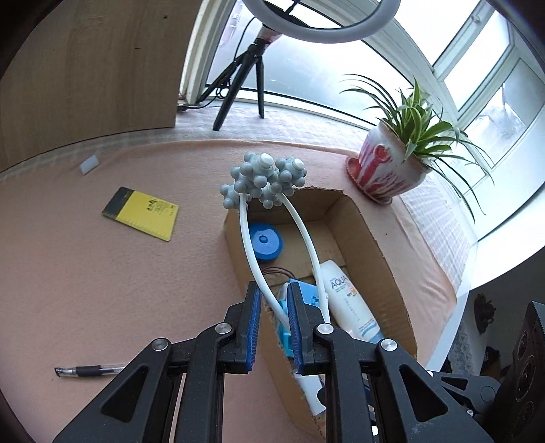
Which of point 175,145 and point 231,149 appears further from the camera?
point 231,149

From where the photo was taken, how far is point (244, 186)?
0.466 ft

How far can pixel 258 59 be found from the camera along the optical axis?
30.4cm

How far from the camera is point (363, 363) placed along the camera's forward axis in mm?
64

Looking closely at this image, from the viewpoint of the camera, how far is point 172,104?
0.29 metres

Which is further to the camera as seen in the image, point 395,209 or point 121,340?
point 395,209

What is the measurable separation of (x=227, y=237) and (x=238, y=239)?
0.111 ft

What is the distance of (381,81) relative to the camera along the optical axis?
1.857 ft

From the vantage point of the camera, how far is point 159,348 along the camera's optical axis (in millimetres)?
65

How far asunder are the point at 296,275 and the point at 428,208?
2.181ft

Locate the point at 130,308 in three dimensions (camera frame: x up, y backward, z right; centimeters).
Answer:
(-7.9, -16.7, -14.5)

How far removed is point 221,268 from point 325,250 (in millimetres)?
151

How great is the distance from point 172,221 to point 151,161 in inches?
4.57

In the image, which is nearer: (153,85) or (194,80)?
(153,85)

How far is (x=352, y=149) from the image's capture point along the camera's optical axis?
562 millimetres

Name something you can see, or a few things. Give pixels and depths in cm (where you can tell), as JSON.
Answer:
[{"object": "ring-light tripod", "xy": [236, 82]}, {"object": "yellow notepad", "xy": [141, 213], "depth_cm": 22.2}, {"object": "open cardboard box", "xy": [371, 245], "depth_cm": 26.3}, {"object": "potted plant", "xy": [395, 164], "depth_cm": 34.1}, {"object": "grey heads", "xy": [263, 180]}]

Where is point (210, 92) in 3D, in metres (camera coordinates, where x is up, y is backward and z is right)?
(0.305, -0.372, -0.138)

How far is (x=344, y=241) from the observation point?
30.0cm
